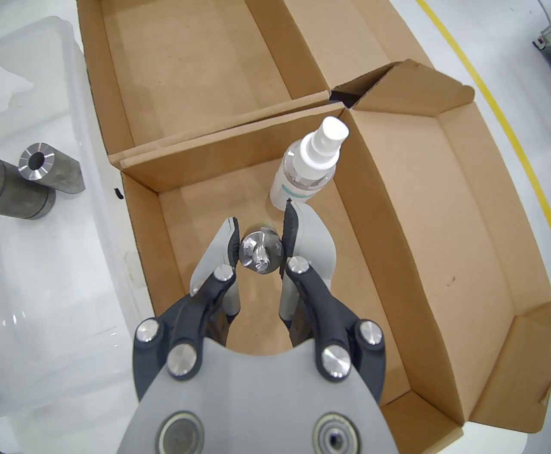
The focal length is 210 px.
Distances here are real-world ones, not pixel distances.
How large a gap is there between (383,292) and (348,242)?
6.6cm

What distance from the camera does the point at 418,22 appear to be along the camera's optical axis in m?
1.14

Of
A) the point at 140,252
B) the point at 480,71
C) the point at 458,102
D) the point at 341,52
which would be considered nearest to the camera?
the point at 140,252

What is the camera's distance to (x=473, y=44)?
1196 millimetres

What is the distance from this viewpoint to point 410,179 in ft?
0.67

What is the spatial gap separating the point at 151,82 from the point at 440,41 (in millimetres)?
1773

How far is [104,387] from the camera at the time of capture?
0.20m

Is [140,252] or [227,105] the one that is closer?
[140,252]

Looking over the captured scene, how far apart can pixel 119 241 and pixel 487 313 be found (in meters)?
0.37

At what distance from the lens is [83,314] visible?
8.22 inches

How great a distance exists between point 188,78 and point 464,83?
1.65 meters

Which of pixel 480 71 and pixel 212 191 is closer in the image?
pixel 212 191

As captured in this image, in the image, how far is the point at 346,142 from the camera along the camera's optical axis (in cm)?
20.9

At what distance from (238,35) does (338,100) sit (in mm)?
193

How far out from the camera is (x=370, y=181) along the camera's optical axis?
19.6 centimetres

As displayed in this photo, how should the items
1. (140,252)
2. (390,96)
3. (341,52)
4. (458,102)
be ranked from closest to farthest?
(140,252), (390,96), (341,52), (458,102)

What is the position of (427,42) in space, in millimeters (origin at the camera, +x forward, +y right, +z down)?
(1118, 957, -1059)

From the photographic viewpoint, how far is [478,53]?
3.893ft

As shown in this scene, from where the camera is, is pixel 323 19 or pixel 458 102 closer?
pixel 323 19

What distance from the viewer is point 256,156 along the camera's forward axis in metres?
0.23

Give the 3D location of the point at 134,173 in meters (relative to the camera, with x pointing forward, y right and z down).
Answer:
(0.179, -0.119, -0.040)

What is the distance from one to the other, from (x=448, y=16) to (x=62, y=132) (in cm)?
219.0

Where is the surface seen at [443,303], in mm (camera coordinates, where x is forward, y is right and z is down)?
(178, 161, 78)
